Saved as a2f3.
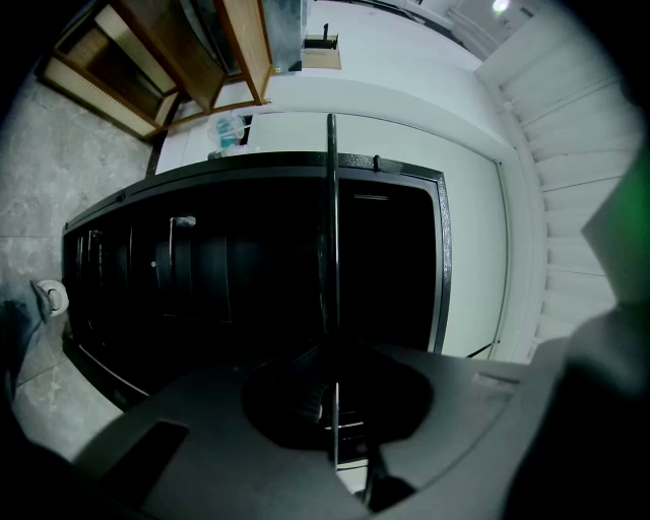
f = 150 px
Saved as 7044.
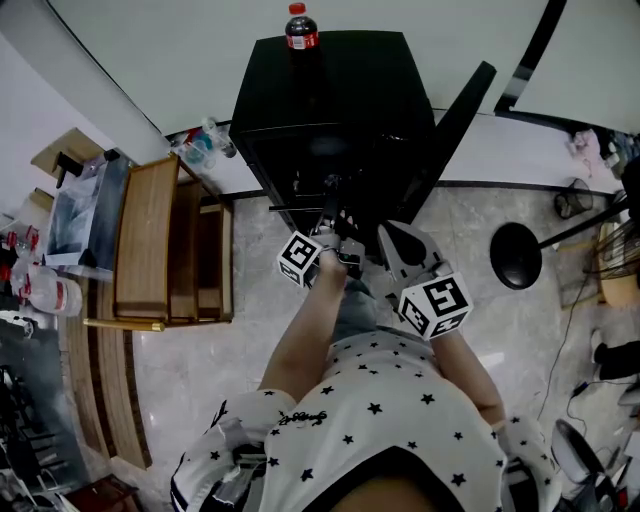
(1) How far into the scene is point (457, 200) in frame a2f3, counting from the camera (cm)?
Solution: about 81.3 centimeters
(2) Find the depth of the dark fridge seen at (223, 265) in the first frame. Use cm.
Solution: about 41.6 centimeters
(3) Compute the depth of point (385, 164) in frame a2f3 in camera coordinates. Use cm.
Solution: about 16.5 centimeters
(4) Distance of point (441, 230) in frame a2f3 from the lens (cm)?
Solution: about 17.7 centimeters
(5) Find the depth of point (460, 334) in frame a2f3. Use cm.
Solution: about 82.6 centimeters
